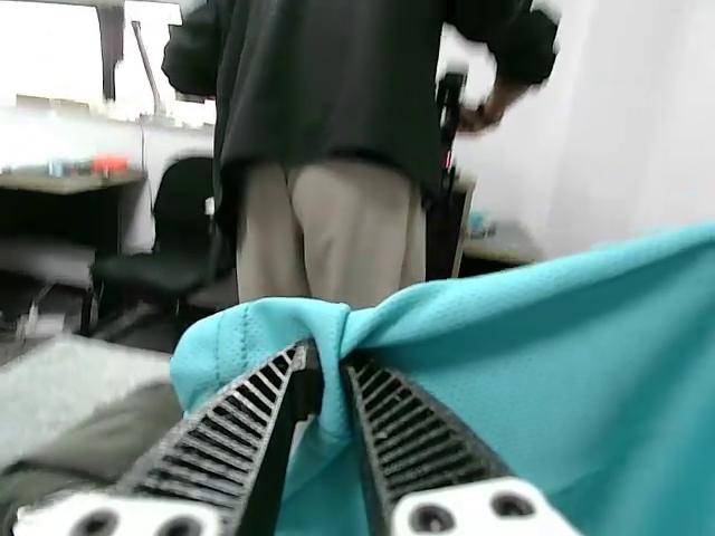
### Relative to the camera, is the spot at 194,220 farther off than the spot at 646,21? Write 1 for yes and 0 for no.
1

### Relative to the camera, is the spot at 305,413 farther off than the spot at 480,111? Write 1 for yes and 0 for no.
0

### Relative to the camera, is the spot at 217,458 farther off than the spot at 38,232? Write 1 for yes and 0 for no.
0

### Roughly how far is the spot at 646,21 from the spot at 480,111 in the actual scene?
roughly 638 mm

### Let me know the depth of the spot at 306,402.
123 mm or so.

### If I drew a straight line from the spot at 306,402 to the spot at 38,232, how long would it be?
Somewhere around 2202 mm.

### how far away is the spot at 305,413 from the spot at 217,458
Approximately 39 mm.

